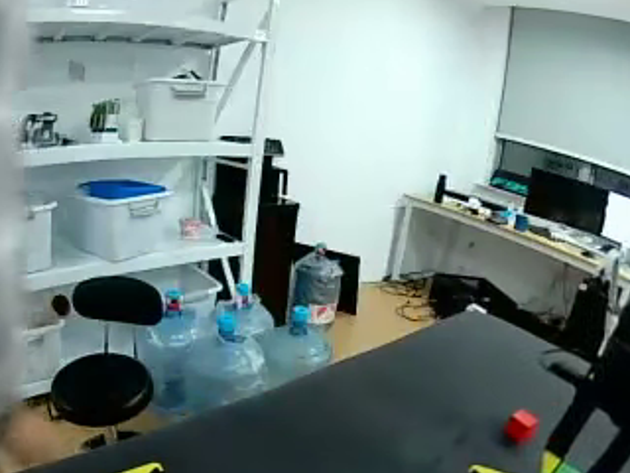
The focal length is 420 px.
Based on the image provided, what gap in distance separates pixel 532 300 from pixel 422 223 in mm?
1028

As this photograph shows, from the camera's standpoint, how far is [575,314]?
214.8 cm

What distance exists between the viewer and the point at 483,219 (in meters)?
2.515

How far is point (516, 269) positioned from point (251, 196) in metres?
2.200

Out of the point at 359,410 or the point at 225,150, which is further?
the point at 225,150

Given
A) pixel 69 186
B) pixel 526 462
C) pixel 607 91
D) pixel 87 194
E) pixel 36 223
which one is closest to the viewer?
pixel 526 462

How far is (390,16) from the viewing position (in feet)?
7.858

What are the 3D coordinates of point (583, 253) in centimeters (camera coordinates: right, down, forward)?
(166.0, 2.5, 219.2)

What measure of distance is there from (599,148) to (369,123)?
1.753 meters

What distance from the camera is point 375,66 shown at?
2.430 metres

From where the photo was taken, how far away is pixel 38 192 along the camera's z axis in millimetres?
1411

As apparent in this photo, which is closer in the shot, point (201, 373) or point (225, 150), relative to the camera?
point (201, 373)

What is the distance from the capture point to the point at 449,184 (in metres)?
3.097

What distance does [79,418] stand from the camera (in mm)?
865

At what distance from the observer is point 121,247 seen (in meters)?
1.312

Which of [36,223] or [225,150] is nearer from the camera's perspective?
[36,223]

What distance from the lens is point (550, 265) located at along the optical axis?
2.684m

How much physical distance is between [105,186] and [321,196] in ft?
4.317

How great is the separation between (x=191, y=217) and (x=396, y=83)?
1560 millimetres

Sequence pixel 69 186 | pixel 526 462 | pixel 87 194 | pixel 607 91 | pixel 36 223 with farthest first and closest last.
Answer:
1. pixel 607 91
2. pixel 69 186
3. pixel 87 194
4. pixel 36 223
5. pixel 526 462

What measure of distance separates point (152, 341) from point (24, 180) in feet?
2.881

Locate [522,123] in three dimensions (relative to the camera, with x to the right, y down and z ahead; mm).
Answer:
(1636, -978, 2961)

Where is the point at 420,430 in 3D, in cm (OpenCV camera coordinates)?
(13.1, 23.3, 45.5)
